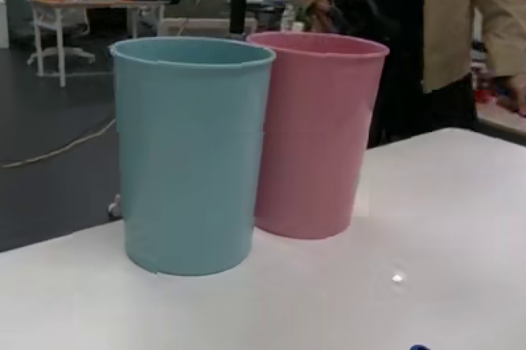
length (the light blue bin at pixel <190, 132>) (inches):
10.5
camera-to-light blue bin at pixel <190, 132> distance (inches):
18.8
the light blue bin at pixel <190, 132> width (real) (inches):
5.6
